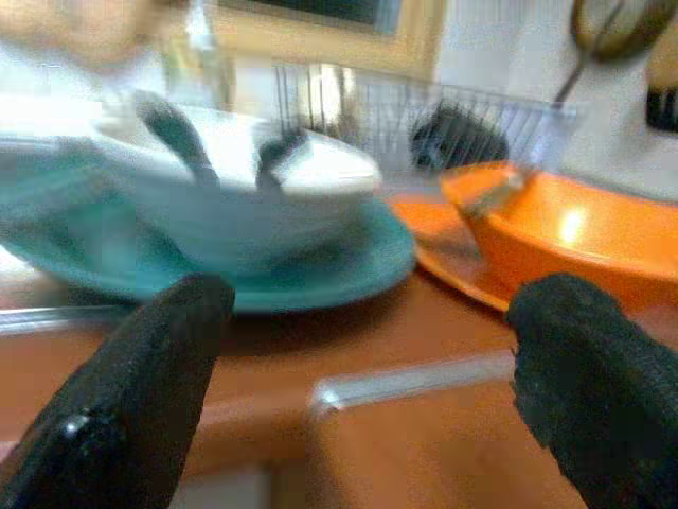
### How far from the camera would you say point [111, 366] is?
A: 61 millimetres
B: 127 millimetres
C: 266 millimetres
A: 61 millimetres

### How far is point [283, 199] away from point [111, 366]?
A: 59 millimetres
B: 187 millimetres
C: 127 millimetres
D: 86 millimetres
C: 127 millimetres

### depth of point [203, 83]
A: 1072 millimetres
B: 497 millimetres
B: 497 millimetres

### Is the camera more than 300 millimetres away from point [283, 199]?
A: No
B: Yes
A: No

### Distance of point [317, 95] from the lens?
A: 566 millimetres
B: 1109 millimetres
A: 566 millimetres

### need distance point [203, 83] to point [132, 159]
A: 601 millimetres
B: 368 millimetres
B: 368 millimetres

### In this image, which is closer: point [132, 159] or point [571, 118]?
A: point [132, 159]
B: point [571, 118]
A: point [132, 159]

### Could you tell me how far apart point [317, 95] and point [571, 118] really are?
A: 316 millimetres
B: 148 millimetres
A: 316 millimetres

